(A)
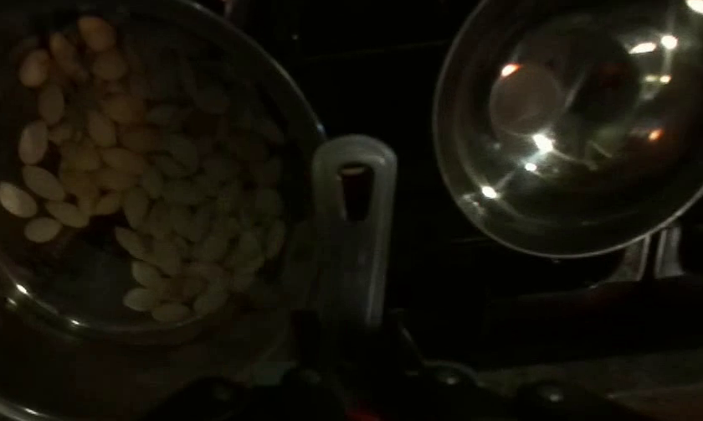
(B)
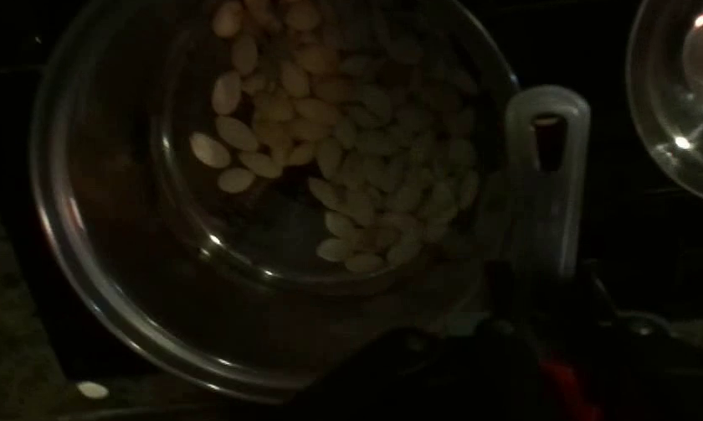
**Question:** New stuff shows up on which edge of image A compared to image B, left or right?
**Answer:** Right.

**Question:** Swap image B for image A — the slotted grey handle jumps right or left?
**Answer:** Left.

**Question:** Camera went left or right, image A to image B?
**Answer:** Left.

